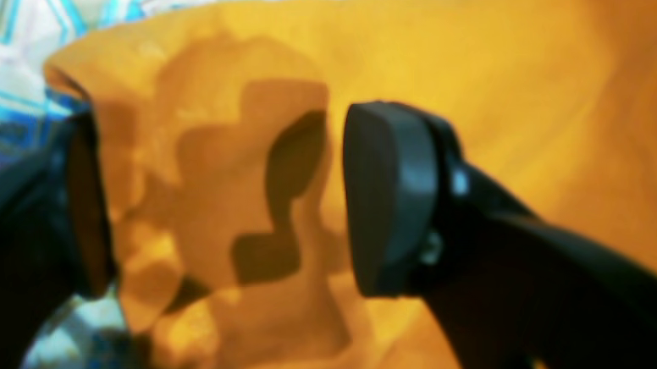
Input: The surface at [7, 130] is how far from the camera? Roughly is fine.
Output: 5 inches
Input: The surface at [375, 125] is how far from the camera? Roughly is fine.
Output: 4 inches
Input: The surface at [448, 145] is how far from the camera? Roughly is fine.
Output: 3 inches
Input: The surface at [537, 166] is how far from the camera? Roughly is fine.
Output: 7 inches
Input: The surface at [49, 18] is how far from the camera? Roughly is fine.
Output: 5 inches
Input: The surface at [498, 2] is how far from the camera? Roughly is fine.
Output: 7 inches
